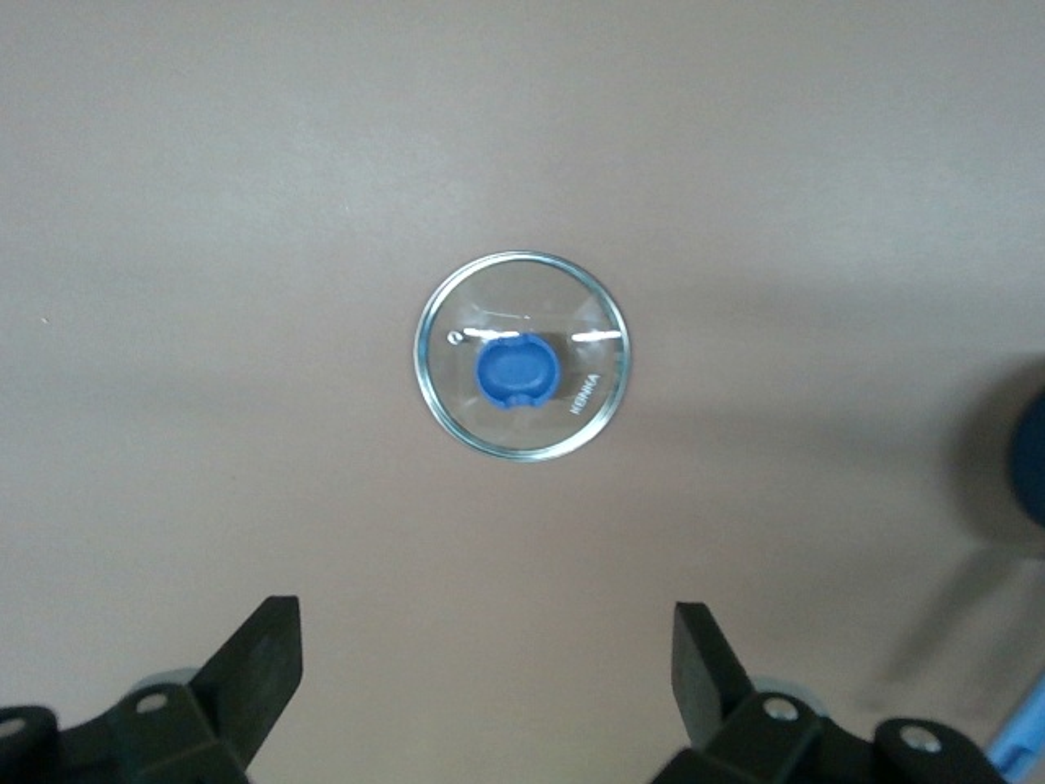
Operator: Let's figure out how wide the lid at pixel (x=520, y=350) is. I need it in inches. Answer in JSON.
Robot: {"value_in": 6.8}
Operator: The lid at pixel (x=520, y=350) is how far from the camera? I need it in inches. Answer in JSON.
Robot: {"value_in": 18.3}
